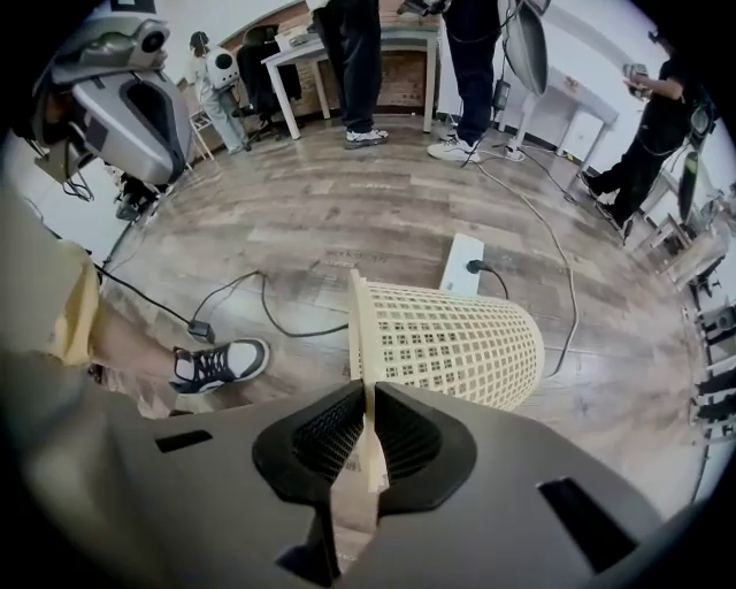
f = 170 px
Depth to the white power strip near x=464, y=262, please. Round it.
42 centimeters

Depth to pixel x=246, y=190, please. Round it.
81 centimeters

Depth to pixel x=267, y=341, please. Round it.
41 centimeters

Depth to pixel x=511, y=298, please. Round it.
39 centimeters

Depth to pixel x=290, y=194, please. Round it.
70 centimeters

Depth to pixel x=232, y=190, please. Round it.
86 centimeters

